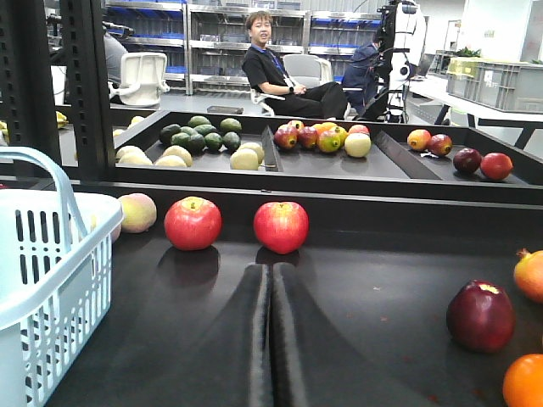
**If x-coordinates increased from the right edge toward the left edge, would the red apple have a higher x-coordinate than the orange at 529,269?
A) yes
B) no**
A)

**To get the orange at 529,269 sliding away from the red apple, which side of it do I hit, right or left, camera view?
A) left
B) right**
A)

